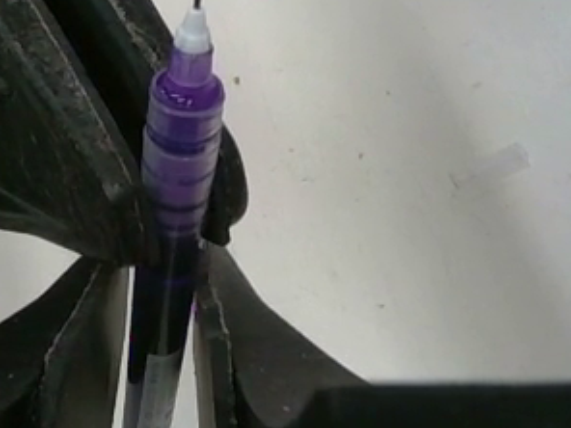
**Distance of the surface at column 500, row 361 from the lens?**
39.0 centimetres

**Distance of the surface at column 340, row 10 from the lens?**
51.6 centimetres

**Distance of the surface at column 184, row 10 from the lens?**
55.0 centimetres

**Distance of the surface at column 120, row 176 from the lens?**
9.9 centimetres

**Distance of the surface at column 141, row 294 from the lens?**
11.1 centimetres

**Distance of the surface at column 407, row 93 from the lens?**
47.4 centimetres

